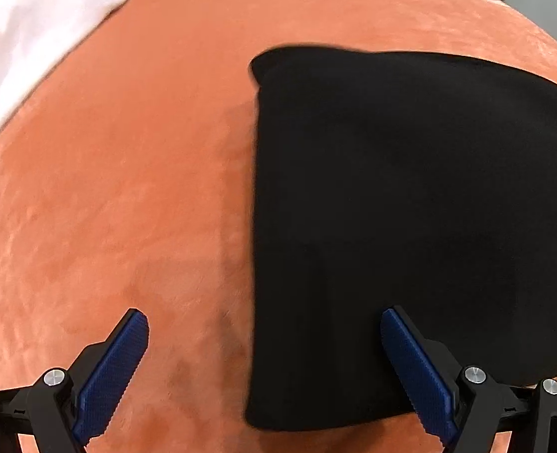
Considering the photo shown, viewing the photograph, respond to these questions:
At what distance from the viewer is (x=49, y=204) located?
0.217 m

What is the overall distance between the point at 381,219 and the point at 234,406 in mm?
117

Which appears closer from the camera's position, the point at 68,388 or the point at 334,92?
the point at 68,388

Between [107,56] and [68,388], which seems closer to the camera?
[68,388]

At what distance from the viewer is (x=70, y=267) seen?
177mm

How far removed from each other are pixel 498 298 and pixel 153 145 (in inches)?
10.61

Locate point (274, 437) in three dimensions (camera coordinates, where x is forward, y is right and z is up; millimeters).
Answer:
(116, -1, -96)

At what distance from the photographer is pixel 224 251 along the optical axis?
0.565ft

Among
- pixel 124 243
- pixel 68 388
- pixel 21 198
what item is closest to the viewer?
pixel 68 388

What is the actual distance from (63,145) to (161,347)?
264 mm

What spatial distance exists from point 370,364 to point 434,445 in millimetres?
60

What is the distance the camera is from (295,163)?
0.173 metres

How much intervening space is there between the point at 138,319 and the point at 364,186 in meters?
0.129

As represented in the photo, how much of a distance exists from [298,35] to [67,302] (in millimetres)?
389

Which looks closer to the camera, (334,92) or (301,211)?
(301,211)

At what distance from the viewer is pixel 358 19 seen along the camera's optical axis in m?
0.368

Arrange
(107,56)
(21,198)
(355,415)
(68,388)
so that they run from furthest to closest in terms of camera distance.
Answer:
(107,56)
(21,198)
(355,415)
(68,388)

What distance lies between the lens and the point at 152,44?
0.397 metres

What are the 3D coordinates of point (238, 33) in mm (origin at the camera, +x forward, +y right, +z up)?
(369, -54, 273)

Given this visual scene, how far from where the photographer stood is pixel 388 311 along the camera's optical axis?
0.376 feet

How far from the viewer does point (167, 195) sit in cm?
20.4

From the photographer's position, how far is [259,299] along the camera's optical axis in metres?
0.137

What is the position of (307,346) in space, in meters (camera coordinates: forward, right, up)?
(0.122, 0.012, -0.051)
